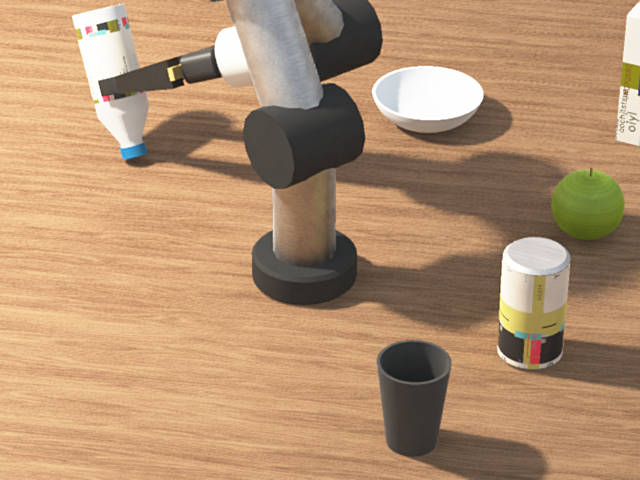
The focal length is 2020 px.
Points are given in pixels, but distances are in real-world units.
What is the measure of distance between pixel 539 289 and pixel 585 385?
0.377 ft

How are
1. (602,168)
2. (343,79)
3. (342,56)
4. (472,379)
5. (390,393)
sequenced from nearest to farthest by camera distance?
(390,393), (472,379), (342,56), (602,168), (343,79)

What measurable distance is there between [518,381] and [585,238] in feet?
0.860

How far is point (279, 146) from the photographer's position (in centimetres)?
203.1

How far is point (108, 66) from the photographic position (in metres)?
2.321

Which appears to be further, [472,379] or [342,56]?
[342,56]

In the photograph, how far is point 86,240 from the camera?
222.9cm

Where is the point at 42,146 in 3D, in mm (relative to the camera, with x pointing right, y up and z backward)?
(-330, 111, -2402)

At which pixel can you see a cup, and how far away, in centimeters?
(413, 394), 186.3 centimeters

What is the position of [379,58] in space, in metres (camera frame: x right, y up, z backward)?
(0.076, 0.233, -2.590)

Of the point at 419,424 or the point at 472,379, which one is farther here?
the point at 472,379

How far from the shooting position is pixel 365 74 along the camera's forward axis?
8.380 ft

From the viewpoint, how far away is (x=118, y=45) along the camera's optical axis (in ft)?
7.618

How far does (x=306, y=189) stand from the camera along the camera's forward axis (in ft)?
6.797

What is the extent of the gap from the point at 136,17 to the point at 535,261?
90.2cm

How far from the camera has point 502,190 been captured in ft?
7.609

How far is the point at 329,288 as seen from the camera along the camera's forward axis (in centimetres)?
211.8

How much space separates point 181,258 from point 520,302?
41.1 cm

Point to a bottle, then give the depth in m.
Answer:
[112,61], 2.321 m
